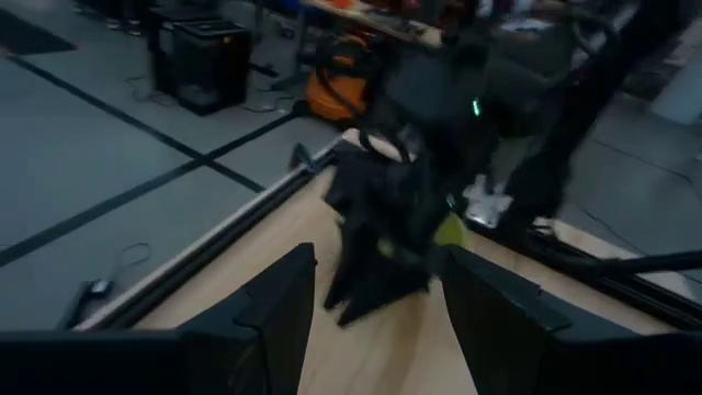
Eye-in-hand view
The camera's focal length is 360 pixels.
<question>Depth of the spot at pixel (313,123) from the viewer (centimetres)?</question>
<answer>The camera is 276.9 centimetres from the spot at pixel (313,123).</answer>
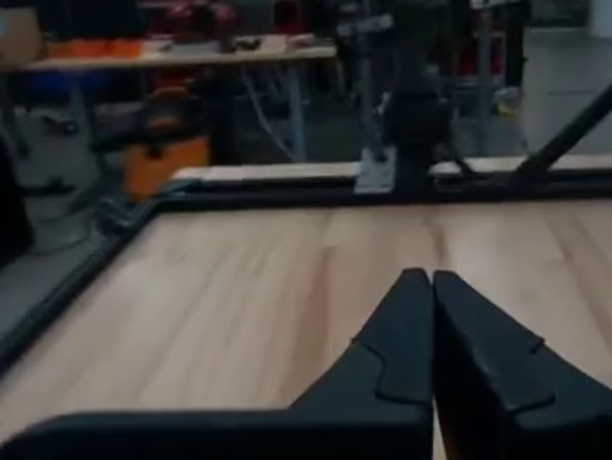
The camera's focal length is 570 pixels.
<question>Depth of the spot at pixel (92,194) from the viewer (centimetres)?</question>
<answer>The camera is 341.0 centimetres from the spot at pixel (92,194).</answer>
